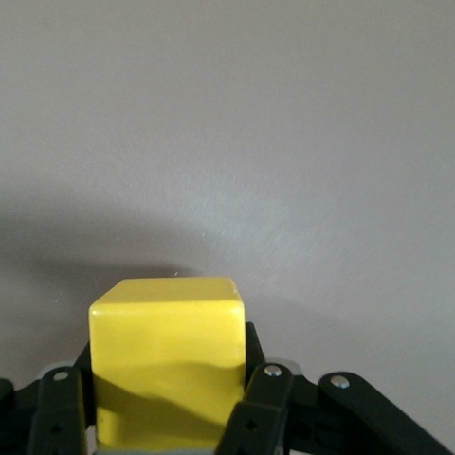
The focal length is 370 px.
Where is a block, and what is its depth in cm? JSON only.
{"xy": [166, 356], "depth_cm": 11.5}
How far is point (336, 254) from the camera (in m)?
0.220
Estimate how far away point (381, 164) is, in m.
0.226
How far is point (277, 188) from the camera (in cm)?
21.9
